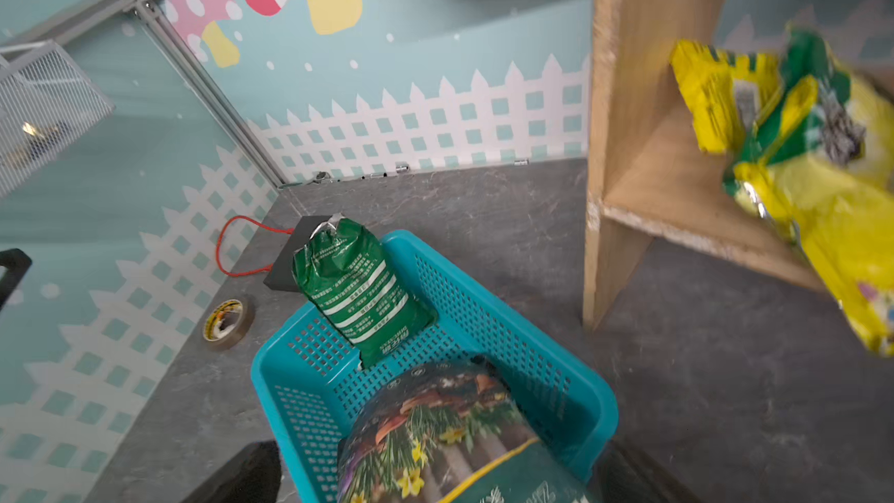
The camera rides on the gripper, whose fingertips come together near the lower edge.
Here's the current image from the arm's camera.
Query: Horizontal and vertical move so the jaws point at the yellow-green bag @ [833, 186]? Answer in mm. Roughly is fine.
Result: The move is 197 millimeters to the right and 46 millimeters up.
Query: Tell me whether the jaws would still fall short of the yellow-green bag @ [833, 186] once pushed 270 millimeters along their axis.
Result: no
